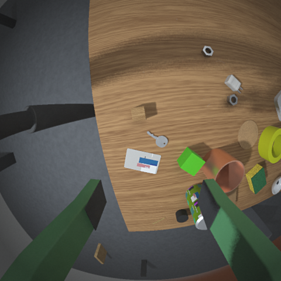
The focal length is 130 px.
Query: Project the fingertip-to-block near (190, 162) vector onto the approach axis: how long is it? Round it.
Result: 18cm
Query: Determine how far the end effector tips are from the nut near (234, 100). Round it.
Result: 32cm
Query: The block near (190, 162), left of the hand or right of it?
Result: right
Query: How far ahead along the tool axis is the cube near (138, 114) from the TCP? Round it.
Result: 20cm
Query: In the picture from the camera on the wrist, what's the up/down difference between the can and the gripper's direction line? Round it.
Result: 17cm down
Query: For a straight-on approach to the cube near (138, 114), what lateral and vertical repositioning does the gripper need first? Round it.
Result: 3cm to the left, then 3cm up
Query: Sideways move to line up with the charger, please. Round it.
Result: 20cm to the right
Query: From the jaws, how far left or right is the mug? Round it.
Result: 21cm to the right
